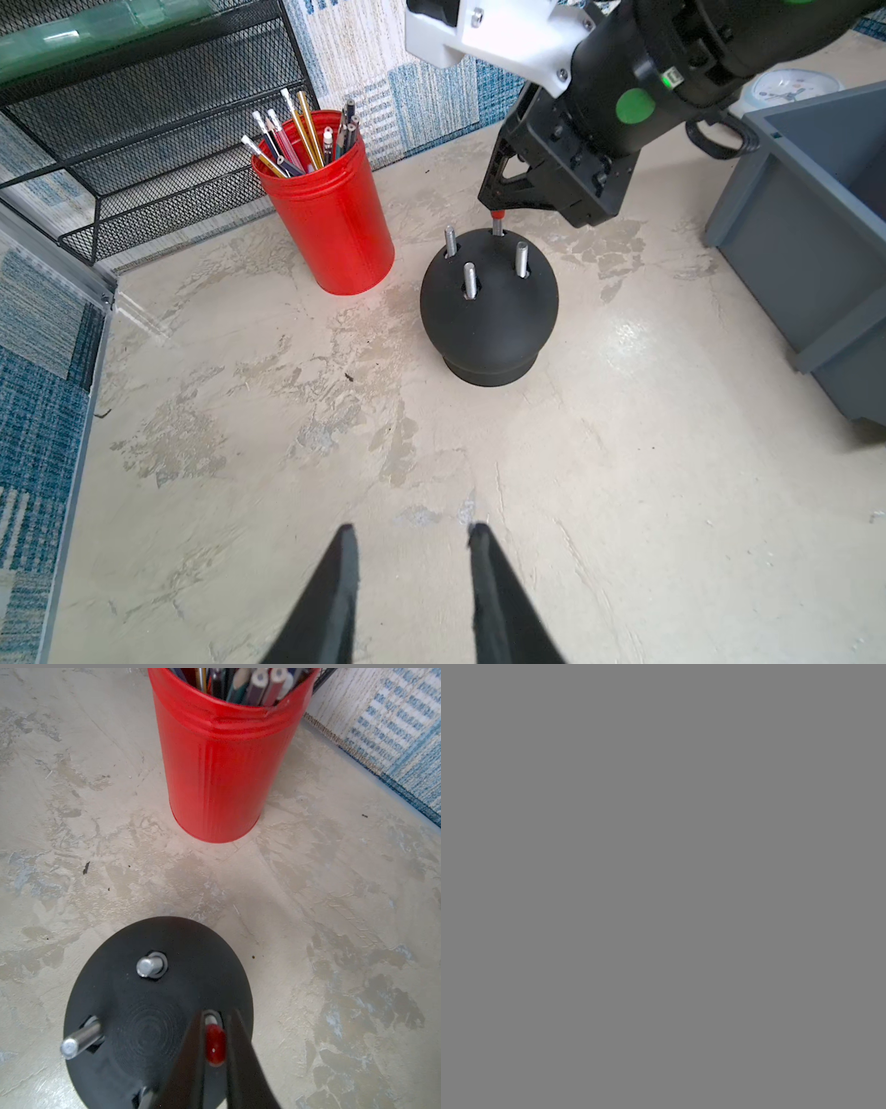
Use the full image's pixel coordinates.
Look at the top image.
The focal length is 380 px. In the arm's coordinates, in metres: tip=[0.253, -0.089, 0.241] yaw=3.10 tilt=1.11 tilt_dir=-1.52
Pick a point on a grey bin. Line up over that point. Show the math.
Grey bin: at (830, 233)
Where the gripper would land: (475, 598)
Offset right in the image ≈ 0.276 m
Offset up in the image ≈ 0.195 m
Image right, in the arm's axes = (cos(yaw), sin(yaw)) = (cos(3.10), sin(3.10)) = (-0.999, 0.042)
Image up, in the arm's axes = (-sin(yaw), cos(yaw)) = (-0.042, -0.999)
Move = offset right × image right + offset up × image up = 0.276 × (-0.999, 0.042) + 0.195 × (-0.042, -0.999) = (-0.284, -0.183) m
New position = tip + move = (0.253, -0.089) + (-0.284, -0.183) = (-0.031, -0.272) m
Distance to move = √((-0.284)² + (-0.183)²) = 0.338 m
Lined up to begin with (within 0.02 m)? 0.338 ≥ 0.02, so no
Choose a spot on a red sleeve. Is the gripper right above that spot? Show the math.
Red sleeve: at (496, 216)
Where the gripper would land: (475, 598)
Offset right in the image ≈ 0.045 m
Offset up in the image ≈ 0.218 m
Image right, in the arm's axes = (cos(yaw), sin(yaw)) = (cos(3.10), sin(3.10)) = (-0.999, 0.042)
Image up, in the arm's axes = (-sin(yaw), cos(yaw)) = (-0.042, -0.999)
Move = offset right × image right + offset up × image up = 0.045 × (-0.999, 0.042) + 0.218 × (-0.042, -0.999) = (-0.054, -0.216) m
New position = tip + move = (0.253, -0.089) + (-0.054, -0.216) = (0.199, -0.305) m
Distance to move = √((-0.054)² + (-0.216)²) = 0.223 m
Lined up (within 0.02 m)? 0.223 ≥ 0.02, so no
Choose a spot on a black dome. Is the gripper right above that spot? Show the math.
Black dome: at (486, 319)
Where the gripper would land: (475, 598)
Offset right in the image ≈ 0.030 m
Offset up in the image ≈ 0.155 m
Image right, in the arm's axes = (cos(yaw), sin(yaw)) = (cos(3.10), sin(3.10)) = (-0.999, 0.042)
Image up, in the arm's axes = (-sin(yaw), cos(yaw)) = (-0.042, -0.999)
Move = offset right × image right + offset up × image up = 0.030 × (-0.999, 0.042) + 0.155 × (-0.042, -0.999) = (-0.036, -0.154) m
New position = tip + move = (0.253, -0.089) + (-0.036, -0.154) = (0.217, -0.243) m
Distance to move = √((-0.036)² + (-0.154)²) = 0.158 m
Lined up (within 0.02 m)? 0.158 ≥ 0.02, so no
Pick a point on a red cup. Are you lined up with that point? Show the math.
Red cup: at (331, 222)
Where the gripper would land: (475, 598)
Offset right in the image ≈ -0.106 m
Offset up in the image ≈ 0.282 m
Image right, in the arm's axes = (cos(yaw), sin(yaw)) = (cos(3.10), sin(3.10)) = (-0.999, 0.042)
Image up, in the arm's axes = (-sin(yaw), cos(yaw)) = (-0.042, -0.999)
Move = offset right × image right + offset up × image up = -0.106 × (-0.999, 0.042) + 0.282 × (-0.042, -0.999) = (0.094, -0.286) m
New position = tip + move = (0.253, -0.089) + (0.094, -0.286) = (0.347, -0.375) m
Distance to move = √(0.094² + (-0.286)²) = 0.301 m
Lined up (within 0.02 m)? 0.301 ≥ 0.02, so no
